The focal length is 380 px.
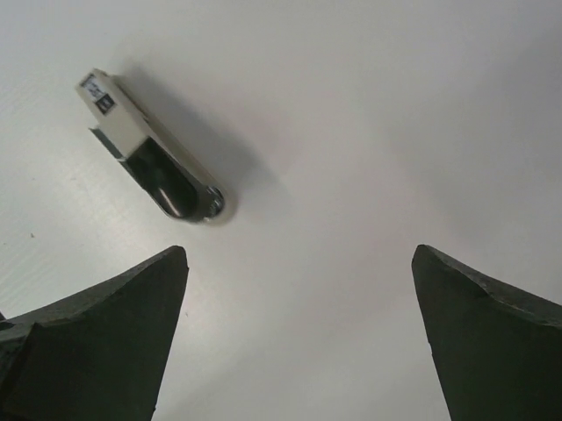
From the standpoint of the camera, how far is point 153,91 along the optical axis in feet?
1.052

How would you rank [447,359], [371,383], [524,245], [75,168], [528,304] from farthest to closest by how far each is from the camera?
1. [75,168]
2. [371,383]
3. [524,245]
4. [447,359]
5. [528,304]

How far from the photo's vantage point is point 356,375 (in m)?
0.310

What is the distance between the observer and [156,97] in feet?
1.052

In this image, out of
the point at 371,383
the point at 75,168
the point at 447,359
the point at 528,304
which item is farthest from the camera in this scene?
the point at 75,168

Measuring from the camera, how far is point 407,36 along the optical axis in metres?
0.291

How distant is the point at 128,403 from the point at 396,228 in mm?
242

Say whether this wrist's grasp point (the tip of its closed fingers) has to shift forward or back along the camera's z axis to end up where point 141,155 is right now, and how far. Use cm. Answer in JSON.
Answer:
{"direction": "forward", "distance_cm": 11.7}

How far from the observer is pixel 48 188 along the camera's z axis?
1.109 feet

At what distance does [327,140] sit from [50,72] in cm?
24.4

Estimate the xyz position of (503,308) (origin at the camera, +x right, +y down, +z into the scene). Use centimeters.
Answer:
(5.1, 2.2, 8.3)

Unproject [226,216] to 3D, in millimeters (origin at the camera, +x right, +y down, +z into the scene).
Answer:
(-44, 5, 318)

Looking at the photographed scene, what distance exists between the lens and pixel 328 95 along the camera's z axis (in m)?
0.302

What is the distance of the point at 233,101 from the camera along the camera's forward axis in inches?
12.29

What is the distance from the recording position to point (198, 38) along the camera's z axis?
31.3 cm

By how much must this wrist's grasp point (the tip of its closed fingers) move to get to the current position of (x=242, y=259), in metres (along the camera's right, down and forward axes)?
(-0.039, 0.023, 0.169)

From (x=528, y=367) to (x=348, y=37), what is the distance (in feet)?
0.926

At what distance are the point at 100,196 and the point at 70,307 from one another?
0.267 m

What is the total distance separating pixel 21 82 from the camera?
336 millimetres

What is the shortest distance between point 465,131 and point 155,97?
25.4 centimetres

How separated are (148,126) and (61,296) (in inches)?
6.98

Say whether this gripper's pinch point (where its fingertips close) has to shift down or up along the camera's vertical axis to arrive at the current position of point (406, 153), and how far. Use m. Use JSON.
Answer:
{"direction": "up", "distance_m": 0.063}

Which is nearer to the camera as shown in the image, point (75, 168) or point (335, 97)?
point (335, 97)

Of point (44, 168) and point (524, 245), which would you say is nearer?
point (524, 245)

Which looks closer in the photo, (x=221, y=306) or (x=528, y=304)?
(x=528, y=304)

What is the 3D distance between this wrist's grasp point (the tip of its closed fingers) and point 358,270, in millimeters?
169

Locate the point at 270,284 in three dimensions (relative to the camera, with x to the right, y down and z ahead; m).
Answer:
(-0.009, 0.062, 0.316)
